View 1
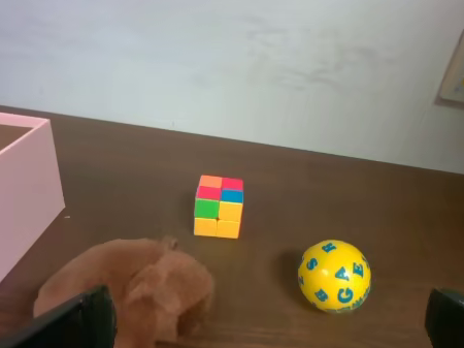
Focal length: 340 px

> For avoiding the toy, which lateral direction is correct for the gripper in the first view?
Right.
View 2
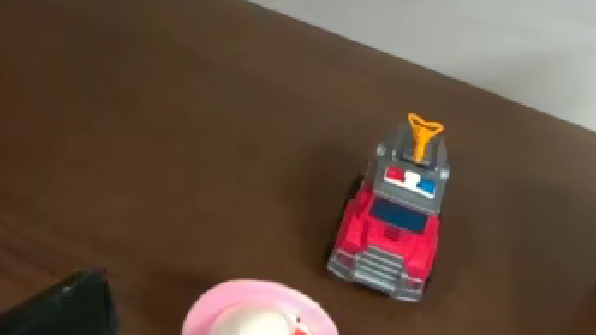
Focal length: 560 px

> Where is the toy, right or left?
Right.
